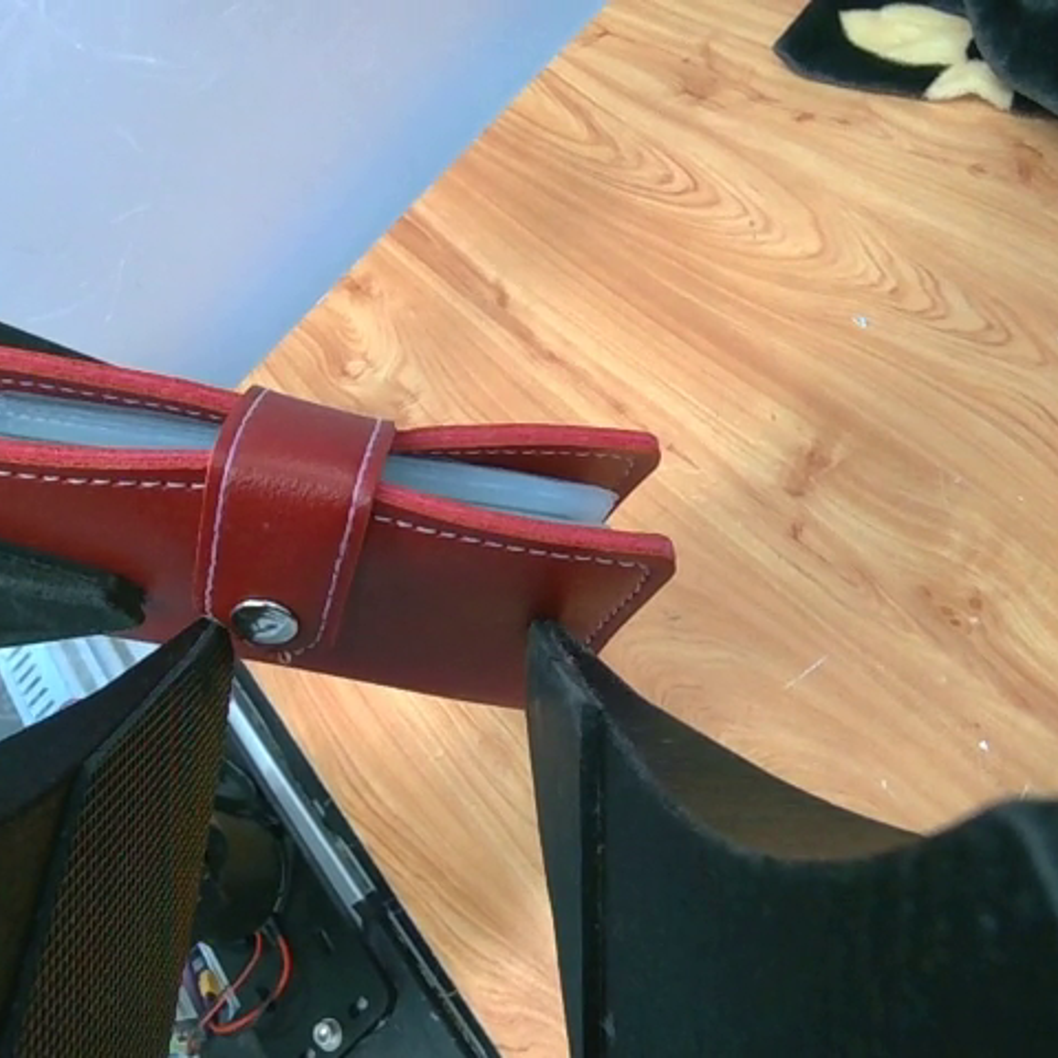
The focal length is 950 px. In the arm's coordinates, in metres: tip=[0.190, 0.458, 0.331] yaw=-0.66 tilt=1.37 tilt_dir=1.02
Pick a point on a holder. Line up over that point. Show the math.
Holder: at (439, 583)
Where the gripper would land: (378, 647)
Error right in the picture ≈ 0.017 m
Error up in the picture ≈ 0.003 m
Picture right, in the arm's axes = (cos(yaw), sin(yaw)) = (cos(-0.66), sin(-0.66)) = (0.790, -0.613)
Picture up, in the arm's axes = (-sin(yaw), cos(yaw)) = (0.613, 0.790)
Move = error right · picture right + error up · picture up = 0.017 · (0.790, -0.613) + 0.003 · (0.613, 0.790) = (0.015, -0.008) m
Target = tip + move = (0.190, 0.458) + (0.015, -0.008) = (0.205, 0.450) m
Length of the move = √(0.015² + (-0.008)²) = 0.017 m
Lined up before the move (within 0.02 m)? 0.017 < 0.02, so yes
